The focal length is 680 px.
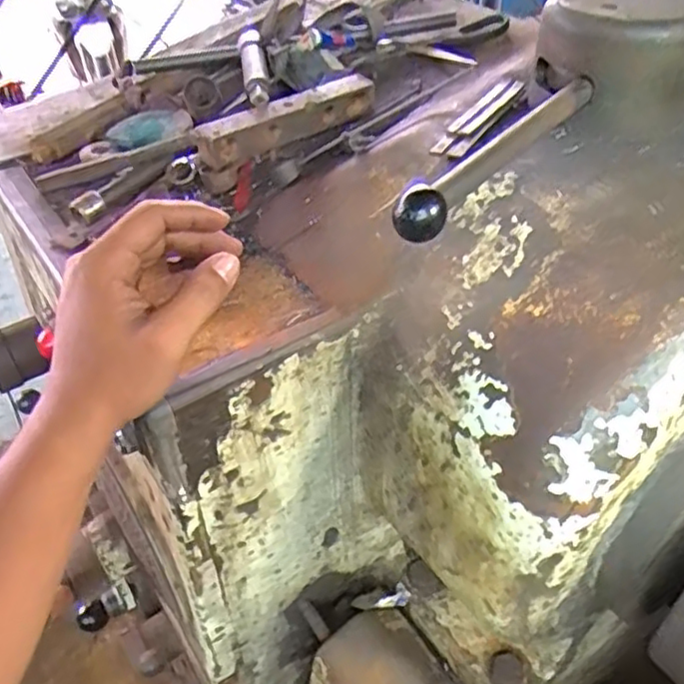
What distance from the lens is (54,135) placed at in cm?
58.9

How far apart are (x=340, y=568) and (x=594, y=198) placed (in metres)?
0.38

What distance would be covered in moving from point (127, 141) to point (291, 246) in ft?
0.72

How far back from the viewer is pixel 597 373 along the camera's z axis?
34.3 cm

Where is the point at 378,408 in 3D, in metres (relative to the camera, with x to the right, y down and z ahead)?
(0.025, 0.045, 0.450)

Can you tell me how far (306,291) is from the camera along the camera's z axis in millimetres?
450

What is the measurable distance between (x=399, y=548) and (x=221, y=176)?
0.38 metres

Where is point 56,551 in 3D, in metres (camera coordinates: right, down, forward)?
(-0.152, 0.112, 0.357)

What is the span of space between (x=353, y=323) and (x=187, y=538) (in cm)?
18.3

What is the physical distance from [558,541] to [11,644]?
295 mm

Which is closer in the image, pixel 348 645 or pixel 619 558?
pixel 619 558

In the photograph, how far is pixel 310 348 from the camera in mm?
416

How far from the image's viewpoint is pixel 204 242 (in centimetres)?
39.5

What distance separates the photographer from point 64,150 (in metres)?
0.60

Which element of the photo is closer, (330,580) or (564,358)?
(564,358)

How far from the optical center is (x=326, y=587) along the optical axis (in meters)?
0.61

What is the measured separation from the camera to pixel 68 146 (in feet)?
1.96

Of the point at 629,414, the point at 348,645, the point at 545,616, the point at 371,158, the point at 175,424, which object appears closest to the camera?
the point at 629,414

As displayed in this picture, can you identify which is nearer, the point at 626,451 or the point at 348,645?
the point at 626,451

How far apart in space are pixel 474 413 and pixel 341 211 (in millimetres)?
178

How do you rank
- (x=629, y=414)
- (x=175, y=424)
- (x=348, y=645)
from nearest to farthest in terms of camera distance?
(x=629, y=414)
(x=175, y=424)
(x=348, y=645)

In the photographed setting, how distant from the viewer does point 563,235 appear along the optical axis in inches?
15.34

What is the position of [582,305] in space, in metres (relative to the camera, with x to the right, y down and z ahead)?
(0.129, -0.020, 0.365)
